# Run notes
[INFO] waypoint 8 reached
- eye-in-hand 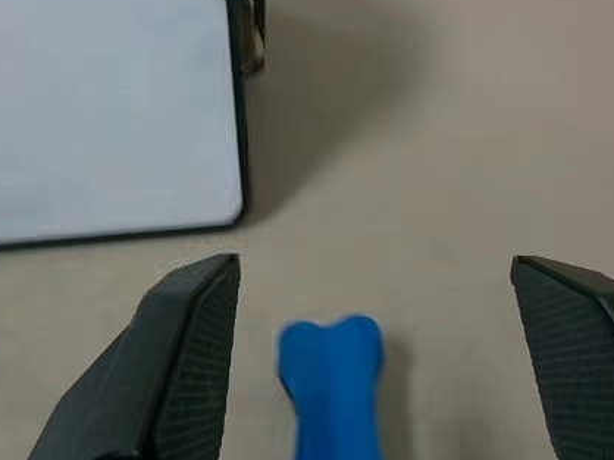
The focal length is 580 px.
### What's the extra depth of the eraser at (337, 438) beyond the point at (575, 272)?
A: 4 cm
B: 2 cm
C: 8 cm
C

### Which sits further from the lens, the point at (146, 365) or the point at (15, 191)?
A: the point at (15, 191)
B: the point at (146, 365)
A

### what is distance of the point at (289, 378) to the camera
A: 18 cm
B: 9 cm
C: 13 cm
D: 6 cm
A

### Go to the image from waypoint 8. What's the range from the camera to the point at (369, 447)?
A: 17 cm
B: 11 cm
A

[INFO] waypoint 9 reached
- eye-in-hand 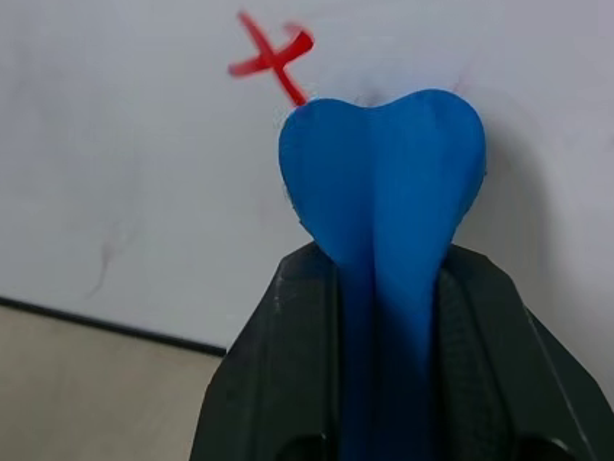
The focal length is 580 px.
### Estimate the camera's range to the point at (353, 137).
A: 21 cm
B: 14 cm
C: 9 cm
C

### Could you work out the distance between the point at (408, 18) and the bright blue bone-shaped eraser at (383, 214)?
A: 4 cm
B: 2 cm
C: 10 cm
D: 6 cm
A

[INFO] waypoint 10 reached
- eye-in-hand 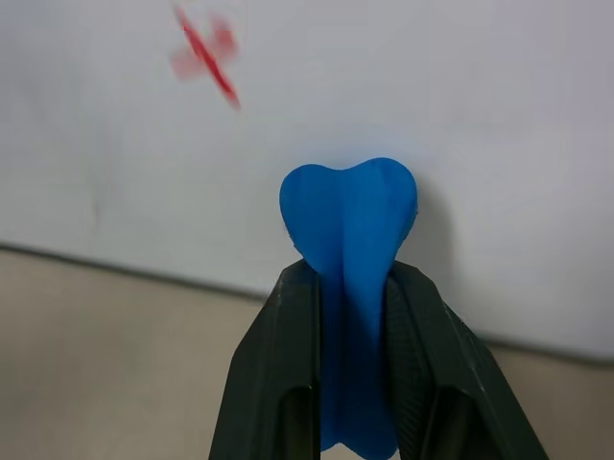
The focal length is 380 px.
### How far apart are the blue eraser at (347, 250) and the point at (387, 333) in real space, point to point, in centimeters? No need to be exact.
2 cm

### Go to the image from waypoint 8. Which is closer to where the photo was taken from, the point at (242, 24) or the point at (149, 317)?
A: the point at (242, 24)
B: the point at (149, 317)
B

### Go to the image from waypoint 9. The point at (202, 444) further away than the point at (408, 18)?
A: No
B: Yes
A

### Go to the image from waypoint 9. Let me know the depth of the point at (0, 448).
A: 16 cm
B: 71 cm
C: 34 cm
A

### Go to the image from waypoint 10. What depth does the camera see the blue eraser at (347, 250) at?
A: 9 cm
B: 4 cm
A

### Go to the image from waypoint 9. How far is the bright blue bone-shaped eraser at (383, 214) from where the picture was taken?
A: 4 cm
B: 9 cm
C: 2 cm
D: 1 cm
B

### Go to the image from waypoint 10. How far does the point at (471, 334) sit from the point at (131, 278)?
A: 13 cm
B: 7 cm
A

